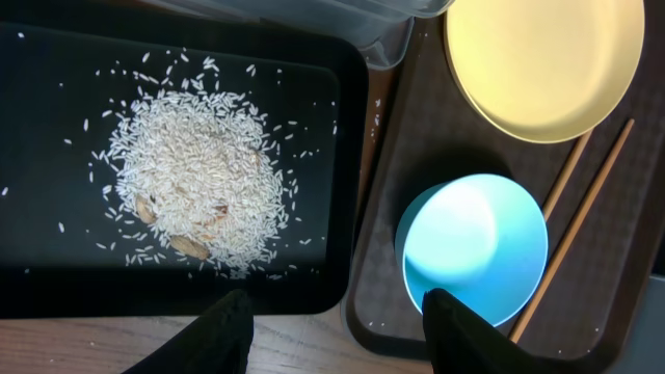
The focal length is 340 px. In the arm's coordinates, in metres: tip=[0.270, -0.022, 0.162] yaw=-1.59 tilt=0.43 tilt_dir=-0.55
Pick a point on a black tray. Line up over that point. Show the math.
Black tray: pixel (79, 282)
Going straight down, the gripper lands at: (283, 211)
Gap right in the picture ~ -0.142 m
Gap up in the picture ~ -0.048 m
Picture right, in the arm's axes = (cos(yaw), sin(yaw)) = (cos(-1.59), sin(-1.59)) = (-0.019, -1.000)
Picture up, in the arm's axes = (-sin(yaw), cos(yaw)) = (1.000, -0.019)
Move = gap right * picture right + gap up * picture up = -0.142 * (-0.019, -1.000) + (-0.048) * (1.000, -0.019) = (-0.045, 0.143) m
Target = tip + move = (0.270, -0.022) + (-0.045, 0.143) = (0.225, 0.121) m
Length of the move = sqrt((-0.045)**2 + 0.143**2) = 0.150 m
Lined up already (within 0.02 m)? 0.150 >= 0.02, so no
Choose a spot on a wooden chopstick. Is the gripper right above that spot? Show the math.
Wooden chopstick: pixel (557, 259)
Going straight down, the gripper lands at: (283, 211)
Gap right in the picture ~ 0.254 m
Gap up in the picture ~ -0.050 m
Picture right, in the arm's axes = (cos(yaw), sin(yaw)) = (cos(-1.59), sin(-1.59)) = (-0.019, -1.000)
Picture up, in the arm's axes = (-sin(yaw), cos(yaw)) = (1.000, -0.019)
Move = gap right * picture right + gap up * picture up = 0.254 * (-0.019, -1.000) + (-0.050) * (1.000, -0.019) = (-0.055, -0.253) m
Target = tip + move = (0.270, -0.022) + (-0.055, -0.253) = (0.215, -0.275) m
Length of the move = sqrt((-0.055)**2 + (-0.253)**2) = 0.259 m
Lined up (within 0.02 m)? 0.259 >= 0.02, so no
